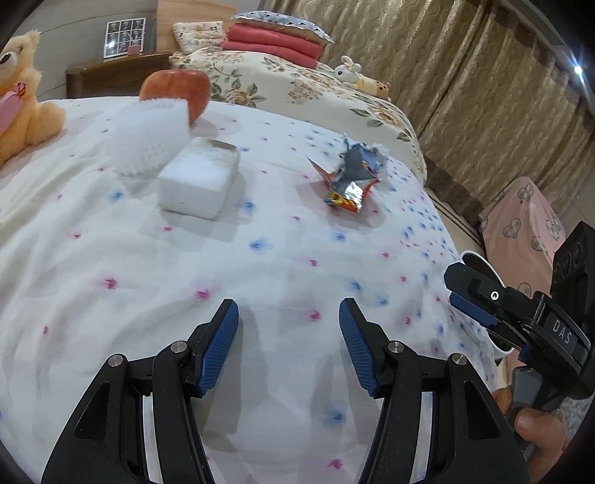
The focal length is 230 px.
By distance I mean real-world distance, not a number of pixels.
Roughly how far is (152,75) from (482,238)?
233.0cm

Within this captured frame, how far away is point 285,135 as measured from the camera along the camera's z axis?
0.965 feet

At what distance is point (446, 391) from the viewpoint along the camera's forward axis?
0.169ft

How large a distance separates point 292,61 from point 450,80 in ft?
4.296

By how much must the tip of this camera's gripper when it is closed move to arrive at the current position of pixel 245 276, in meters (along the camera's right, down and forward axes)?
(-0.025, -0.015, 0.010)

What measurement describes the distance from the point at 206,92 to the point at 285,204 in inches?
6.81

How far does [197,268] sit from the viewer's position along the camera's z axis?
13.3 centimetres

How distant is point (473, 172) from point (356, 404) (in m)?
2.225

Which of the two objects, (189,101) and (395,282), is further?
(189,101)

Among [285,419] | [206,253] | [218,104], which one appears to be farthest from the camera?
[218,104]

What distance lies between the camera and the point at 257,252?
155mm

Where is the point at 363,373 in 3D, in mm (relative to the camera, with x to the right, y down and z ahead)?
(30, 50, 76)

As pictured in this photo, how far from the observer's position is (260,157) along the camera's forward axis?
0.237 metres

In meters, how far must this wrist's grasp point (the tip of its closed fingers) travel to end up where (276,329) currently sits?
0.015

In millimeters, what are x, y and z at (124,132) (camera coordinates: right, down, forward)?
(-130, -91, 135)

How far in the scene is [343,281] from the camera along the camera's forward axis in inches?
6.36

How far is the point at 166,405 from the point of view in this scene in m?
0.047

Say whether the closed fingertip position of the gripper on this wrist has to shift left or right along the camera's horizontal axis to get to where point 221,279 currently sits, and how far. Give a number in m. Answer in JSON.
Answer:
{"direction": "left", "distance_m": 0.039}

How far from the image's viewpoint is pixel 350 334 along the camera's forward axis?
10.0 centimetres

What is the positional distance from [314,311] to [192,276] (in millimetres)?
78

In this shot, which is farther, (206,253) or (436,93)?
(436,93)

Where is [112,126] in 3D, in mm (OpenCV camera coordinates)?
(-228, -155, 205)

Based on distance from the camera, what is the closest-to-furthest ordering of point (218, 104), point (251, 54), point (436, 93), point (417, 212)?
point (417, 212)
point (218, 104)
point (251, 54)
point (436, 93)

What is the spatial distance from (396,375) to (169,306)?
0.373 feet

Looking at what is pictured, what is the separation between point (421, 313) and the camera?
16.4cm

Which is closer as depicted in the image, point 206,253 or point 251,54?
point 206,253

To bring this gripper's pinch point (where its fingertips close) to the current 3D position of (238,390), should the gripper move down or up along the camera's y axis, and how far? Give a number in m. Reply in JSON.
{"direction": "down", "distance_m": 0.038}
